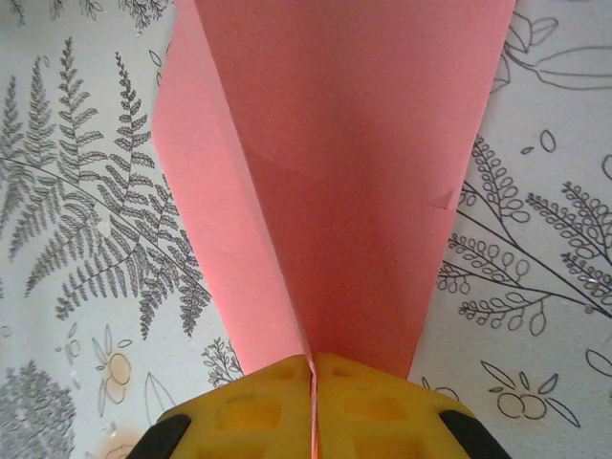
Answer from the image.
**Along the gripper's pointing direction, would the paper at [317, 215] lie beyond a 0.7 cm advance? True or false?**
True

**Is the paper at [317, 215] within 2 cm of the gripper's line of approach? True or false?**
False

